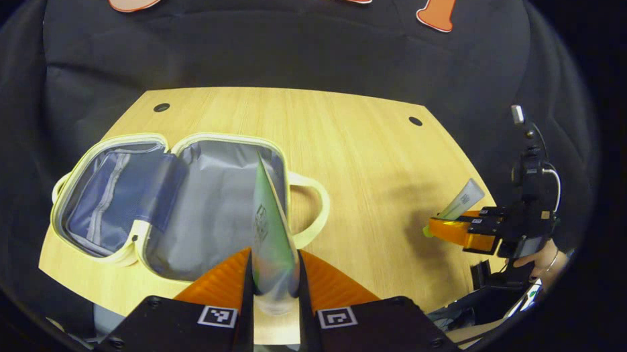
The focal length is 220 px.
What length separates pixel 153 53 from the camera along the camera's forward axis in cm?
42.7

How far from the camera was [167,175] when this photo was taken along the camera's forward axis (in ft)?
1.02

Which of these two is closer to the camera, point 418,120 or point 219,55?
point 219,55

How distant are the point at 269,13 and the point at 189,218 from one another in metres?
0.60

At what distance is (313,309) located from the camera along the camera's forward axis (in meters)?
0.08

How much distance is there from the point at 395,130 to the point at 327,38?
37.8cm

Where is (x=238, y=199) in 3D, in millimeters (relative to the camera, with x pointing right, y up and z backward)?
(-135, -51, -371)

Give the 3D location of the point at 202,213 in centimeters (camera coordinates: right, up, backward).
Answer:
(-19.2, -7.8, -33.5)

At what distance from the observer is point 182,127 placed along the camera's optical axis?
47.9 cm

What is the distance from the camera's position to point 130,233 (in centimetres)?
21.5

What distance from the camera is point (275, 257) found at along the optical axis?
10.1 cm

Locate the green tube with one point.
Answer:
[268,237]

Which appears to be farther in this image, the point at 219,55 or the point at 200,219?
the point at 219,55

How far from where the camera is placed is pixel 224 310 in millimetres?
66

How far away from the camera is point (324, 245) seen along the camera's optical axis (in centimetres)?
34.8

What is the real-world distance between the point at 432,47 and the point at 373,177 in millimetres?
580

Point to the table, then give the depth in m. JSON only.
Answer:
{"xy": [371, 156], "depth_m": 0.526}

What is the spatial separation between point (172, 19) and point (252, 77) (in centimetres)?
34.7

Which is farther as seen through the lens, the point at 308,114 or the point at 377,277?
the point at 308,114
